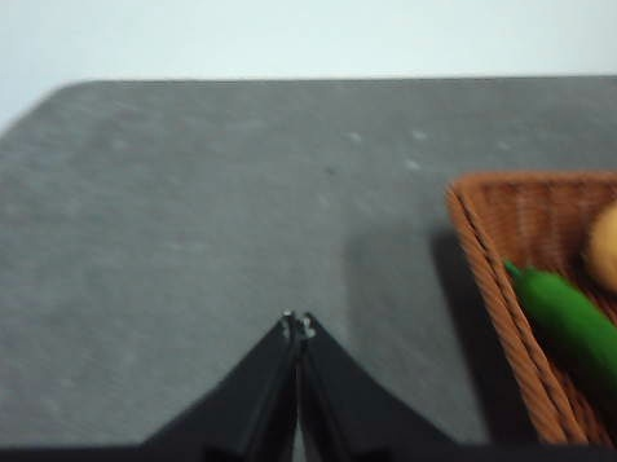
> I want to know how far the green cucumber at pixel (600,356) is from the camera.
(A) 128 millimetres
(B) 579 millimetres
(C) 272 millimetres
(C) 272 millimetres
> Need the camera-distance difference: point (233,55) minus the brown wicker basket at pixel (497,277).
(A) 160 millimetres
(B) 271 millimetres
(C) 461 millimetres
(C) 461 millimetres
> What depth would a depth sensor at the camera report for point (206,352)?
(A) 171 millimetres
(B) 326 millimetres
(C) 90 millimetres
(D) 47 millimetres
(B) 326 millimetres
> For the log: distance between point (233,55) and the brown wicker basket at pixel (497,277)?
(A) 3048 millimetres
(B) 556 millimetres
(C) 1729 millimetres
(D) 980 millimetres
(B) 556 millimetres
